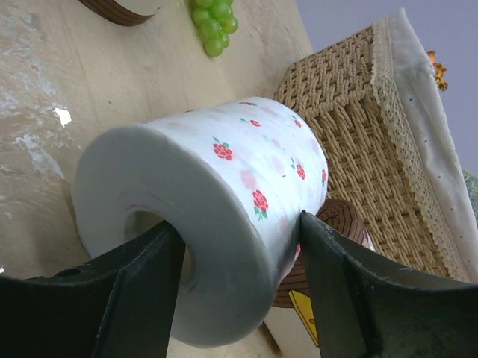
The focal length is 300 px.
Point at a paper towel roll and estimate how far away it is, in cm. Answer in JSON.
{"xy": [229, 171], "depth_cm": 10.7}
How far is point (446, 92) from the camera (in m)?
0.60
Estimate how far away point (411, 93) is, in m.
0.26
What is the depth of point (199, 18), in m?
0.29
